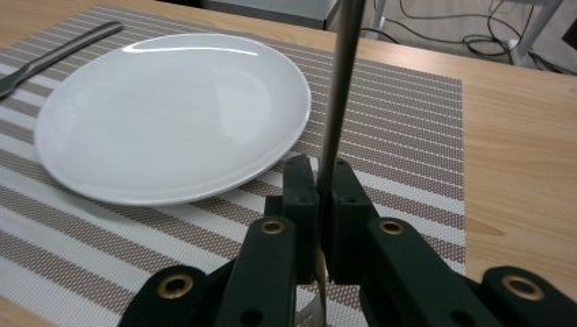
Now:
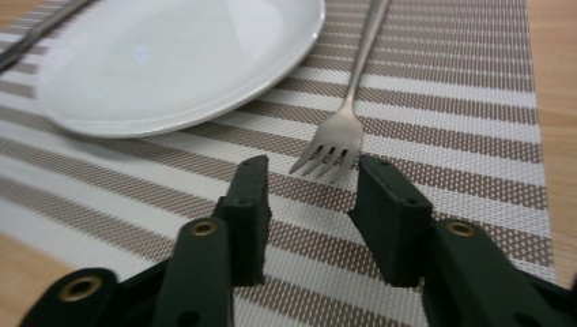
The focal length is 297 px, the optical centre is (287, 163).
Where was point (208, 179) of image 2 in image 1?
[201, 250]
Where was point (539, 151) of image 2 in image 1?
[463, 253]
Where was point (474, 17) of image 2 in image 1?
[425, 126]
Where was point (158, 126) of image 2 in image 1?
[161, 198]
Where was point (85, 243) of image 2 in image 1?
[78, 305]
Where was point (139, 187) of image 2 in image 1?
[135, 251]
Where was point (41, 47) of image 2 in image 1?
[38, 85]
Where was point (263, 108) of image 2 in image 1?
[255, 187]
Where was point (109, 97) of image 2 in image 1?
[108, 154]
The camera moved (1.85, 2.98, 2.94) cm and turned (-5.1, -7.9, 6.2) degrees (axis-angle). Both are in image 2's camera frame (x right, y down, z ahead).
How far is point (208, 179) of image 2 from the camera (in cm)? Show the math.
Match in image 1: (201, 250)
Lens distortion: small
With the camera's turn undone = (201, 250) rotated by (5.1, 7.9, -6.2) degrees = (253, 226)
Disparity in y = 226 - 179 = 47 px
Pixels from centre = 226 - 163 = 63 px
Depth = (focal length * move down - pixels from centre * move ahead) / disparity = (297 * 2.98 - 63 * 2.94) / 47 = (885.06 - 185.22) / 47 = 699.84 / 47 = 14.9 cm
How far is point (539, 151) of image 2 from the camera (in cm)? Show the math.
Match in image 1: (463, 253)
Lens distortion: small
With the camera's turn undone = (463, 253) rotated by (5.1, 7.9, -6.2) degrees = (527, 209)
Disparity in y = 209 - 151 = 58 px
Pixels from centre = 209 - 163 = 46 px
Depth = (focal length * move down - pixels from centre * move ahead) / disparity = (297 * 2.98 - 46 * 2.94) / 58 = (885.06 - 135.24) / 58 = 749.82 / 58 = 12.9 cm
